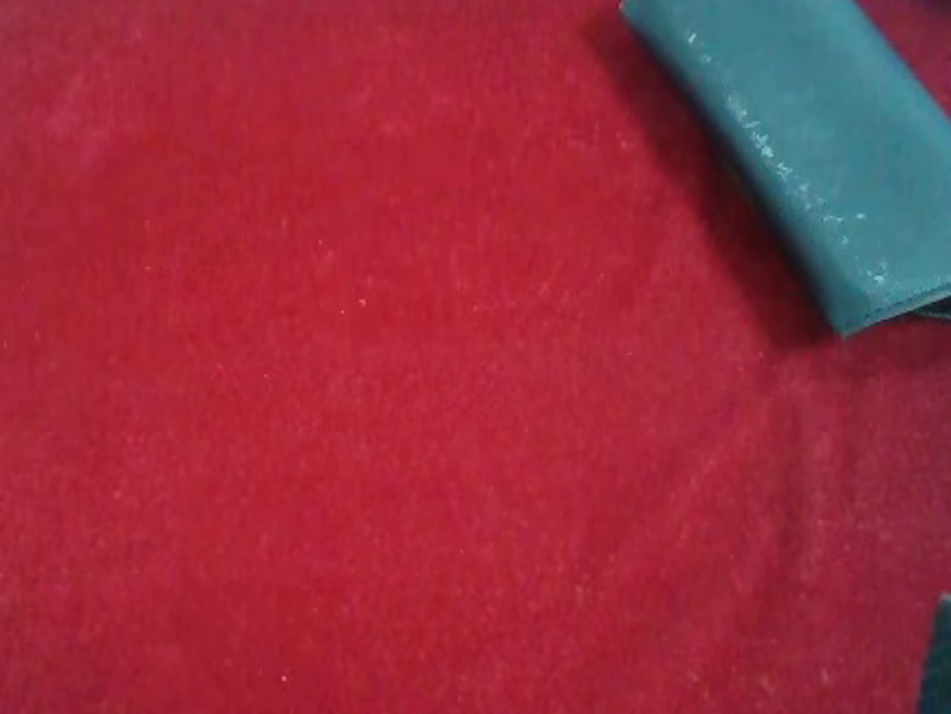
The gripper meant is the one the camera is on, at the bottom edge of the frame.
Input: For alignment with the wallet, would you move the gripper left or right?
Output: right
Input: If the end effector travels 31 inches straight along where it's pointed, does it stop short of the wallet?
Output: nope
